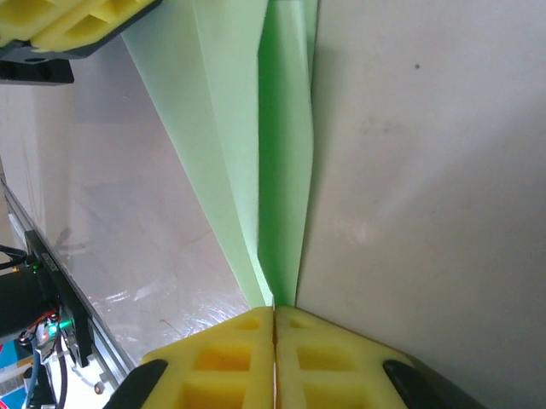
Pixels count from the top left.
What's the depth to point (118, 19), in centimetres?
It's 9.2 centimetres away.
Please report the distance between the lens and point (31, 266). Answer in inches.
14.0 inches from the camera.
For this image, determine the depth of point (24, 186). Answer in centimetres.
40.5 centimetres from the camera.
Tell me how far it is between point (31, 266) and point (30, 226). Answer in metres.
Estimated: 0.117 metres.
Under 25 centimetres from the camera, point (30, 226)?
Nope
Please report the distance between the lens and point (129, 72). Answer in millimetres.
Roughly 131 millimetres.
